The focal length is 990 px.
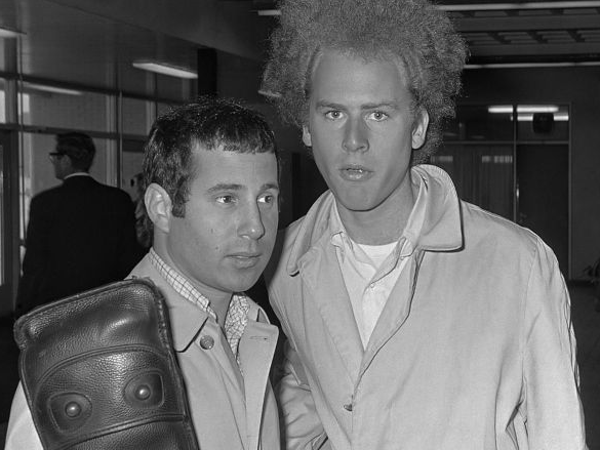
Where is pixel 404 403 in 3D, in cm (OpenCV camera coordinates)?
(20, 34, 188)

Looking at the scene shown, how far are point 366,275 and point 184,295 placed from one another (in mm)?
588

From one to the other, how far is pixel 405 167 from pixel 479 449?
0.55m

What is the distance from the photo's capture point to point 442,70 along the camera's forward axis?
211 cm

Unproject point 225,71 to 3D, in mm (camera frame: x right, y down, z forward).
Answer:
(-806, -1657, 10629)

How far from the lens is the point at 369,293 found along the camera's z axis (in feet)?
6.62

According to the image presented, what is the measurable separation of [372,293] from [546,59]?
11106mm

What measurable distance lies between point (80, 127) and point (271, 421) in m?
11.1

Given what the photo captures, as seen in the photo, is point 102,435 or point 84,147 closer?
point 102,435

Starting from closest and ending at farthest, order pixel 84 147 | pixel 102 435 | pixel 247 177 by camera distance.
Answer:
pixel 102 435 < pixel 247 177 < pixel 84 147

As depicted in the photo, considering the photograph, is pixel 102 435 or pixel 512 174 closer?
pixel 102 435

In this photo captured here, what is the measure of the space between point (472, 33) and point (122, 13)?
17.8 feet

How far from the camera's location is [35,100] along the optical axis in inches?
464

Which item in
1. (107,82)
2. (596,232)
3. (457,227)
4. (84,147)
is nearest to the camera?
(457,227)

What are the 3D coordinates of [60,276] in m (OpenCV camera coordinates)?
(-1.43, 0.30, 5.88)

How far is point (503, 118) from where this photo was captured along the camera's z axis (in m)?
16.8

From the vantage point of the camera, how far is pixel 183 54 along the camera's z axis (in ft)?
32.3

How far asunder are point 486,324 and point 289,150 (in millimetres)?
11311

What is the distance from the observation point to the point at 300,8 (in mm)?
2179

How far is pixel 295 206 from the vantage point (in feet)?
50.0

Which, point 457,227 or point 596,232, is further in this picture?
point 596,232

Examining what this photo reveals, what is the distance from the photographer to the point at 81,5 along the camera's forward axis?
7053 millimetres

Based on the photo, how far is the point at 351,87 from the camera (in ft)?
6.08
